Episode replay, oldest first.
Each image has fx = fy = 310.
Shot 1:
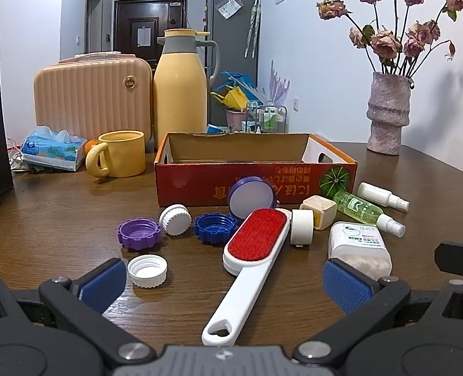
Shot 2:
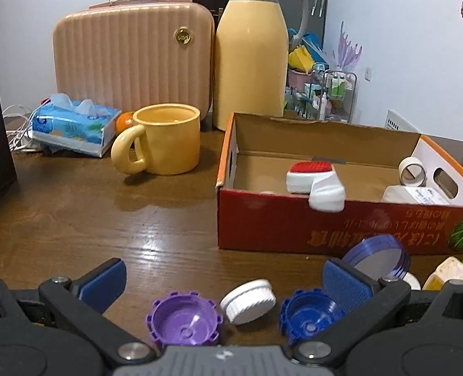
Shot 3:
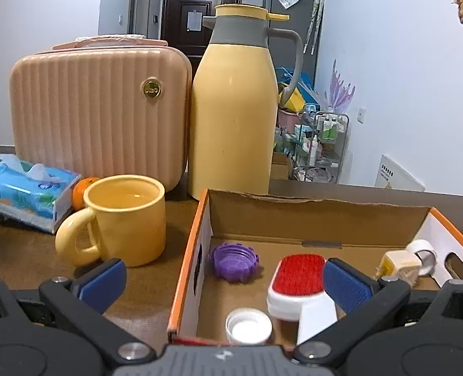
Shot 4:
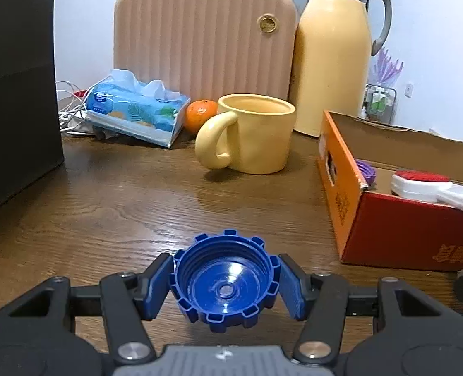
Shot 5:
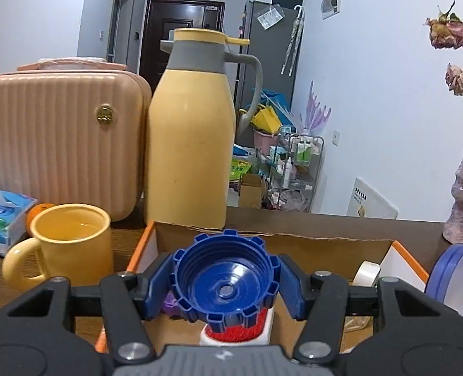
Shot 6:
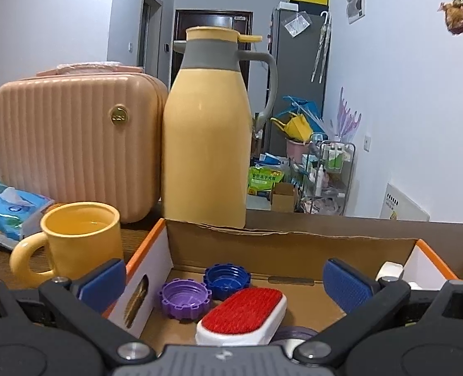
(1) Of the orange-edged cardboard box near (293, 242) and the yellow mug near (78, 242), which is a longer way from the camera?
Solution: orange-edged cardboard box
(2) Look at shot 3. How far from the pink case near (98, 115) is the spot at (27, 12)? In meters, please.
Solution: 2.820
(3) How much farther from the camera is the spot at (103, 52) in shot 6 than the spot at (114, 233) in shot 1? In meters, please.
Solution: 1.956
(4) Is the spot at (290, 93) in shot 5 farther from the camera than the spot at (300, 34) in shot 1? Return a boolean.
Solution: true
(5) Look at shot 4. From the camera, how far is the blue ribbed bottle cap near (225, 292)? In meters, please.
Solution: 0.145
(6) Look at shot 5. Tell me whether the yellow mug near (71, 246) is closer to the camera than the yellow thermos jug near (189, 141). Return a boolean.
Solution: true
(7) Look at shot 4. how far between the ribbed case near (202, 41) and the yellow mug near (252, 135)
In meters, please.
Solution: 0.212
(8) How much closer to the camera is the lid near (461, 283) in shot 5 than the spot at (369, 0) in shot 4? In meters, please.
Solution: 2.234
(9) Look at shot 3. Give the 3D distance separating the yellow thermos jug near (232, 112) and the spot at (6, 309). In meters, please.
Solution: 0.404
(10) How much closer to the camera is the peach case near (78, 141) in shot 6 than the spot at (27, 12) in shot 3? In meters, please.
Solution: 1.648
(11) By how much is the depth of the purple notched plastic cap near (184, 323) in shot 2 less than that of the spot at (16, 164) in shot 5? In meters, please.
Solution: 0.189
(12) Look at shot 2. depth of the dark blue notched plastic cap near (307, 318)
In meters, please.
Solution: 0.228
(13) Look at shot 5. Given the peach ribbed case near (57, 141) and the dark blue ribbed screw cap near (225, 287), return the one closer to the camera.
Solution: dark blue ribbed screw cap
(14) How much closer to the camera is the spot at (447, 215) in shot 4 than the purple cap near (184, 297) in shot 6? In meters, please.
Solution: 0.108
